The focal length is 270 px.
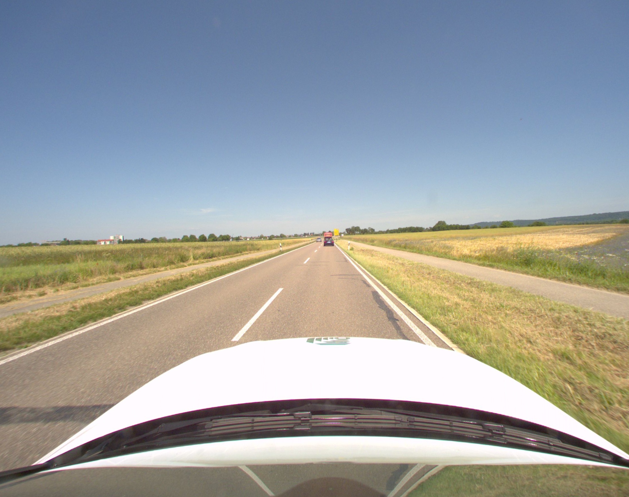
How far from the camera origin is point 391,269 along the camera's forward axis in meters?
11.7

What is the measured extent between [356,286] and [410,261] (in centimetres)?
873

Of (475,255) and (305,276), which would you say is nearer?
(305,276)

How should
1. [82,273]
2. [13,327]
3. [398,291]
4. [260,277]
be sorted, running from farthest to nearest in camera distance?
[82,273] → [260,277] → [398,291] → [13,327]

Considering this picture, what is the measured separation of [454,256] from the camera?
57.3ft

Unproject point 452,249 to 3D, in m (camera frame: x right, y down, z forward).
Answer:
(10.42, 0.05, 19.73)

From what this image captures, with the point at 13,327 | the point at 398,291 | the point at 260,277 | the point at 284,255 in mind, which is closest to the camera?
the point at 13,327

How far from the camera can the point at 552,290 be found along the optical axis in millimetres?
7379

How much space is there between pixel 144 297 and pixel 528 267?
1428cm

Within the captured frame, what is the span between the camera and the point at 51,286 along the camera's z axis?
11648 millimetres

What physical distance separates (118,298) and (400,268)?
10.6 metres

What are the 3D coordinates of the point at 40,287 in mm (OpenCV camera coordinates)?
(-11128, 1555, 11462)

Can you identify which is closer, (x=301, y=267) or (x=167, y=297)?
(x=167, y=297)

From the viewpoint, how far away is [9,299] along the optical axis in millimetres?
8885

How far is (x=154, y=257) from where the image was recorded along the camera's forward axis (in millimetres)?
20091

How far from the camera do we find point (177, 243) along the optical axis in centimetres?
4784

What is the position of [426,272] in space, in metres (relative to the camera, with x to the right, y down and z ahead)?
(4.68, 0.99, 10.98)

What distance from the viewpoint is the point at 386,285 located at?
8.14m

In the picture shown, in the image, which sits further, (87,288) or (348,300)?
(87,288)

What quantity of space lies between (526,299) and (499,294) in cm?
61

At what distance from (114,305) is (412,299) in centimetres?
684

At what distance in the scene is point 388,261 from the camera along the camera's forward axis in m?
15.9

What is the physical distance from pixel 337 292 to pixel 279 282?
2756mm
